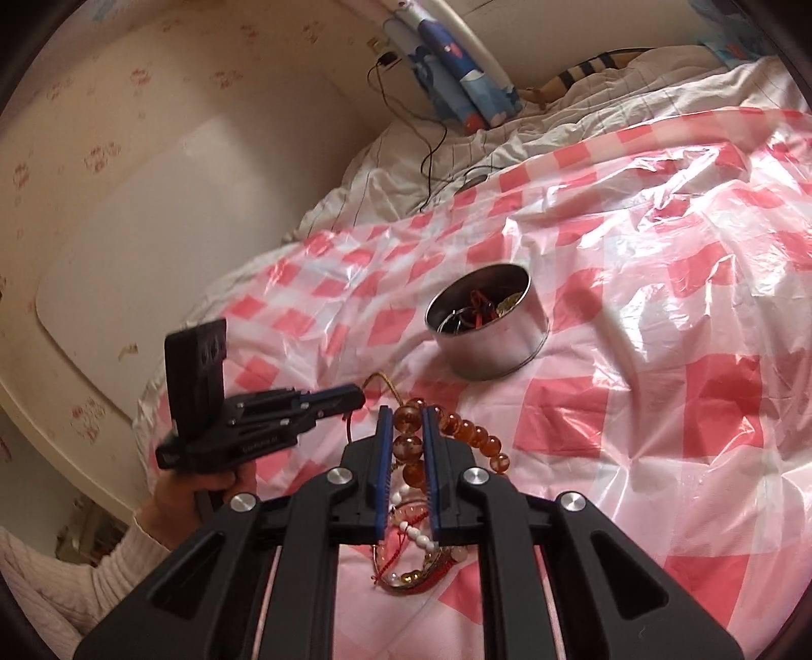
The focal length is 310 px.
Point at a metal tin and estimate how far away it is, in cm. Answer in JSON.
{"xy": [488, 351], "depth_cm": 22.8}
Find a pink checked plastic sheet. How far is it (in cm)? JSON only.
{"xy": [664, 239], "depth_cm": 19.6}
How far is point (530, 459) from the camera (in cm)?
16.9
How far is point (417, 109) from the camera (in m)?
0.817
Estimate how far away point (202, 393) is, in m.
0.189
